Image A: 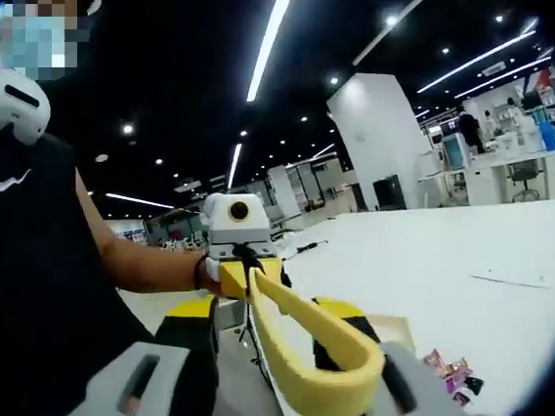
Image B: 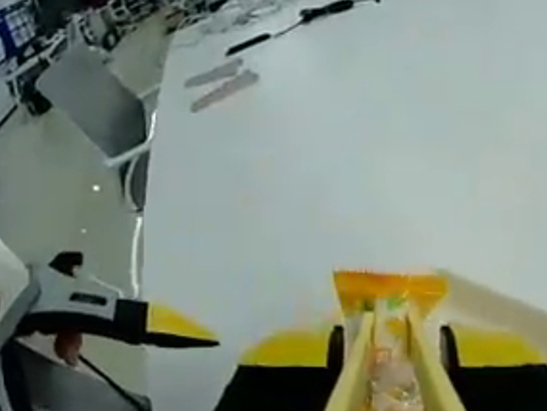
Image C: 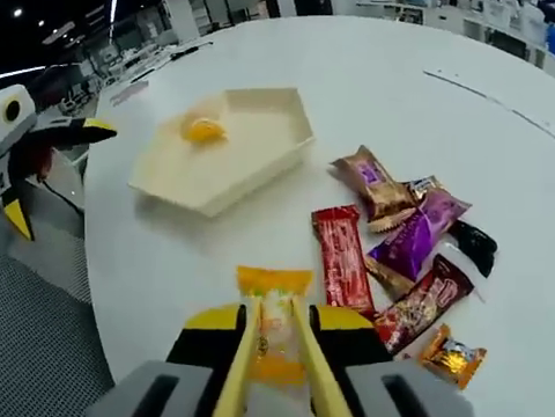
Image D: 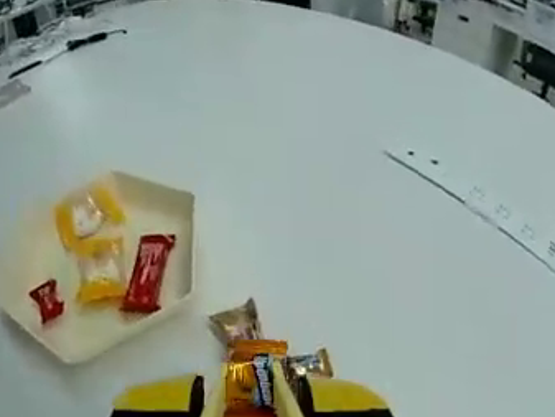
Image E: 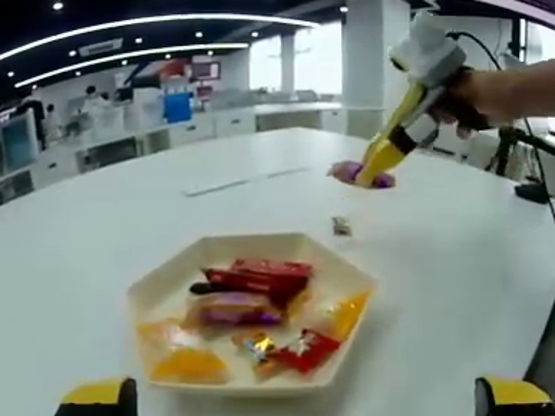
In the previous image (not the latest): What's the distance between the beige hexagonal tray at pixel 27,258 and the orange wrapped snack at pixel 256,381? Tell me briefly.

Somewhere around 1.0 feet.

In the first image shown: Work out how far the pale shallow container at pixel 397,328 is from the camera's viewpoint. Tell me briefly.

About 1.2 feet from the camera.

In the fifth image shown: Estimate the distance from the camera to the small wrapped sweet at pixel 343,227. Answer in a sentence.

It's about 1.3 feet away.

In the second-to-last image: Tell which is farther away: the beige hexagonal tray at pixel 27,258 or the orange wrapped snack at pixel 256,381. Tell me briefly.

The beige hexagonal tray, by depth.

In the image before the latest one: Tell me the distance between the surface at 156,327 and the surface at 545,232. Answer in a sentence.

I get 1.5 feet.

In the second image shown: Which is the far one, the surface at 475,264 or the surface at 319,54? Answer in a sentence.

The farther one is the surface at 319,54.

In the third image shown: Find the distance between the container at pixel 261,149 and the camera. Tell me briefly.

0.8 feet or so.

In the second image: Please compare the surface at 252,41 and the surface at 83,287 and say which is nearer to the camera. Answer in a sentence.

Pretty sure it's the surface at 83,287.

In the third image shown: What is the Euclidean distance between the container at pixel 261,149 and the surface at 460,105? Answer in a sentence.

It's about 0.9 feet.

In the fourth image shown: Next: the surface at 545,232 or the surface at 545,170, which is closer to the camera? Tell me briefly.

Closer: the surface at 545,232

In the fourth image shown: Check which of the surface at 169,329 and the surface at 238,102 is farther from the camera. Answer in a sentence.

I think the surface at 238,102.

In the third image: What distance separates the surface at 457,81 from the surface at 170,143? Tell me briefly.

Around 1.5 feet, point to point.

